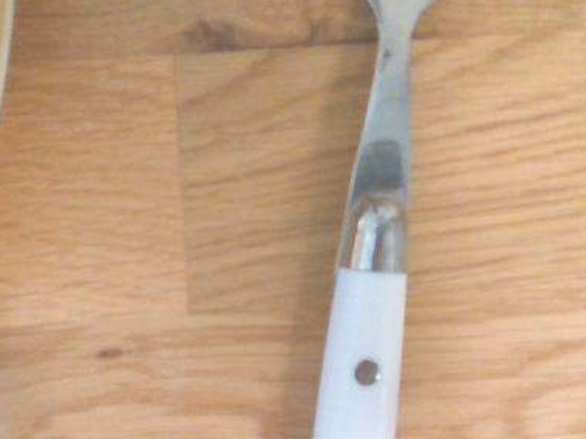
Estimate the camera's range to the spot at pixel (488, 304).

around 20.2 cm

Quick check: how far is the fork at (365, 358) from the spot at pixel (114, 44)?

around 8.0 cm

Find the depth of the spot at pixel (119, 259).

around 19.2 cm

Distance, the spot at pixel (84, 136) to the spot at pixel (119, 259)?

around 2.6 cm

